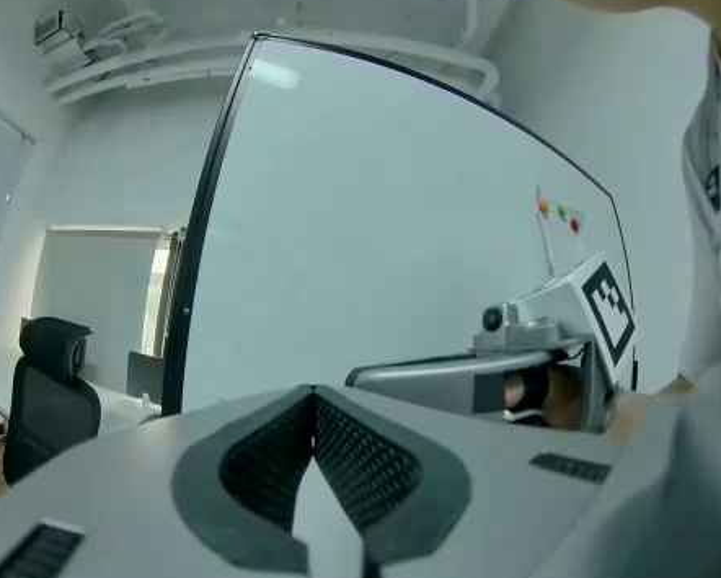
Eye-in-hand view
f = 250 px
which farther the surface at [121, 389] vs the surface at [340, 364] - The surface at [121, 389].
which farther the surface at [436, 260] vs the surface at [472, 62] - The surface at [472, 62].
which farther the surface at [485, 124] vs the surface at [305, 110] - The surface at [485, 124].
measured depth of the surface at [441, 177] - 13.3 in.
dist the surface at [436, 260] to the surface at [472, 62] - 64.9 in.
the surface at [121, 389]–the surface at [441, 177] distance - 76.3 in.
